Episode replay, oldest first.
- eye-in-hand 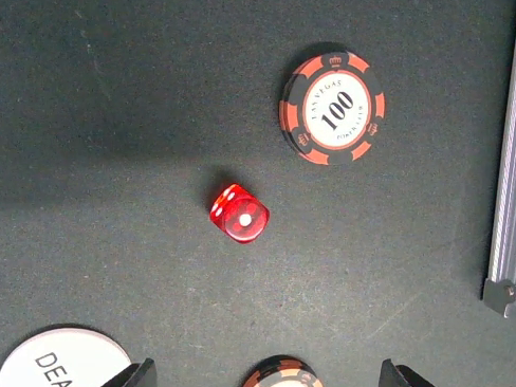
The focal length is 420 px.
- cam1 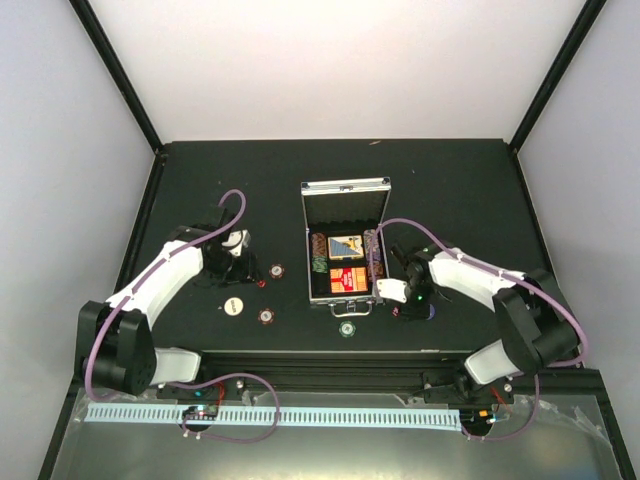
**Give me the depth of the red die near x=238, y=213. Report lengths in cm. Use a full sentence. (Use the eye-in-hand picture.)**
The range from the camera to the red die near x=238, y=213 is 14.2 centimeters.

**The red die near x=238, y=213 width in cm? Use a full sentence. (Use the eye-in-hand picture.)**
The width of the red die near x=238, y=213 is 2.1 centimeters.

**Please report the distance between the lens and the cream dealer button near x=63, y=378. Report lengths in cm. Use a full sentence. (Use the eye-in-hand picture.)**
Looking through the camera, the cream dealer button near x=63, y=378 is about 15.3 centimeters away.

